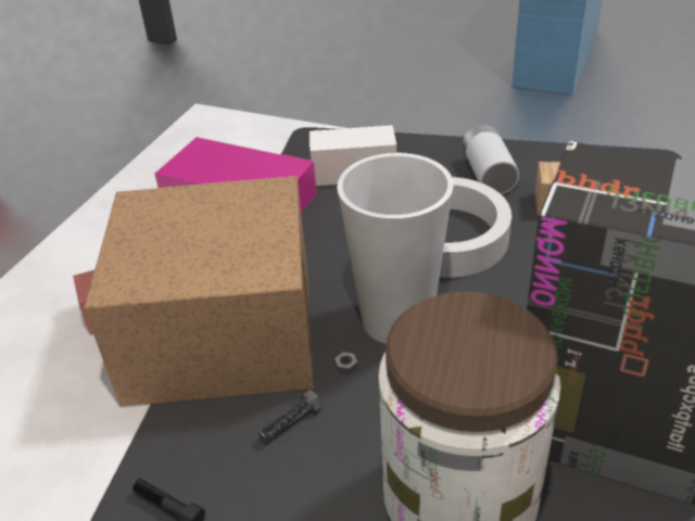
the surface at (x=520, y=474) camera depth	35.4 cm
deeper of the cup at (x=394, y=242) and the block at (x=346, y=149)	The block
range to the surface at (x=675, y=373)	36.7 cm
